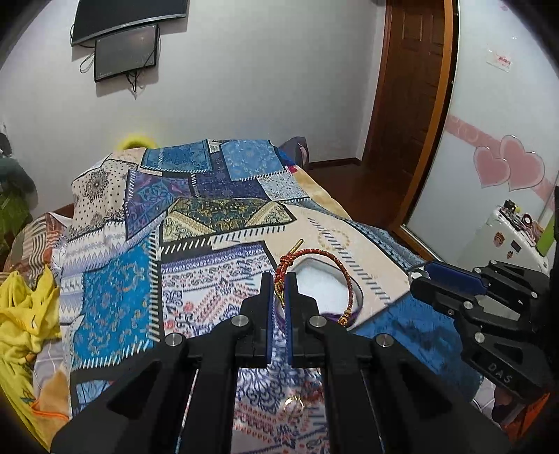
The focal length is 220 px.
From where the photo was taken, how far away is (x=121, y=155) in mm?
546

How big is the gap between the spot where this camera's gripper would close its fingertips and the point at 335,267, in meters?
0.159

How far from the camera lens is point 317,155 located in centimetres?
192.2

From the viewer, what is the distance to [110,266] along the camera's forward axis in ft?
1.060

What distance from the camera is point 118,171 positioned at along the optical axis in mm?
465

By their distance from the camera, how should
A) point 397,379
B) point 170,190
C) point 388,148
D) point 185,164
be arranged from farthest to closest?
point 388,148 > point 185,164 > point 170,190 > point 397,379

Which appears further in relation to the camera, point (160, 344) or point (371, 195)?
point (371, 195)

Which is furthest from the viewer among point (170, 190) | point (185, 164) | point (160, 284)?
point (185, 164)

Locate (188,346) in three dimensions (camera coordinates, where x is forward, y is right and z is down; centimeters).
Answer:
(6.5, -3.4, 4.5)

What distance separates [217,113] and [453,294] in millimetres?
1497

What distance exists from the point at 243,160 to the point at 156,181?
1.042 ft

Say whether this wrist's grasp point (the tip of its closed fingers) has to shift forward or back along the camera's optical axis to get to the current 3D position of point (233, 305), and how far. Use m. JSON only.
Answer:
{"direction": "forward", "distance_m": 0.126}

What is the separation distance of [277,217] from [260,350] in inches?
13.27

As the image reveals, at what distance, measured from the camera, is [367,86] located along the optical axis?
1.650 m

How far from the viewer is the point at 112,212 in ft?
1.332

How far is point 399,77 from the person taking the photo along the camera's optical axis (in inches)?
52.93

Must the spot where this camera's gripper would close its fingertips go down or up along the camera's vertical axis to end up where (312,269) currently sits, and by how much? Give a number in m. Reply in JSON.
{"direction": "down", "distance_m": 0.022}

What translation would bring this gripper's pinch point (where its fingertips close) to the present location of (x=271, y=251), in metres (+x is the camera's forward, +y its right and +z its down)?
(0.203, -0.012, 0.007)

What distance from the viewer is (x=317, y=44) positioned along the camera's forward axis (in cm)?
120.5

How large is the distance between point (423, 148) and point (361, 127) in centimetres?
120.0

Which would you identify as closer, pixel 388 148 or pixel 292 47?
pixel 292 47

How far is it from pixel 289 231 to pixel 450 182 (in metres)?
1.047

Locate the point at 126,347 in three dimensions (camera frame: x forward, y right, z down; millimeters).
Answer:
(167, -174, 139)

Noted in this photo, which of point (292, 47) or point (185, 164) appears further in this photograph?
point (292, 47)

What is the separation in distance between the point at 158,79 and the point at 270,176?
1013mm

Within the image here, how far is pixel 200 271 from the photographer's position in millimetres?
292

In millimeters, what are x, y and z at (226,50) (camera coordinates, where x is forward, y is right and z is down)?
(993, -335, -1103)
